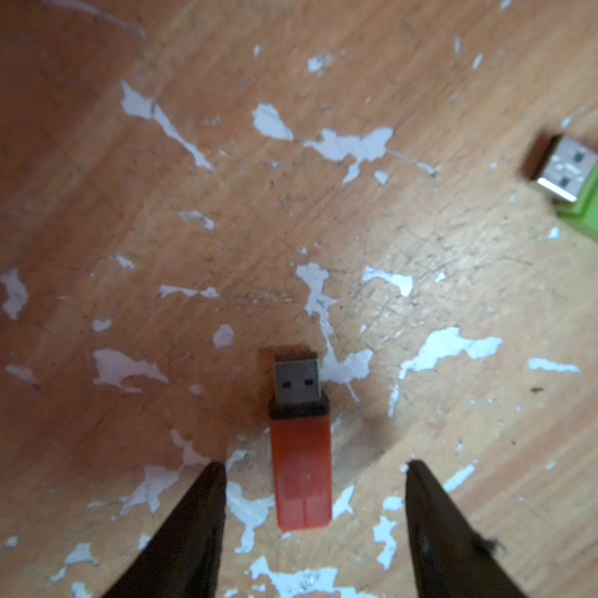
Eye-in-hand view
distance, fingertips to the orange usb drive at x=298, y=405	21 millimetres
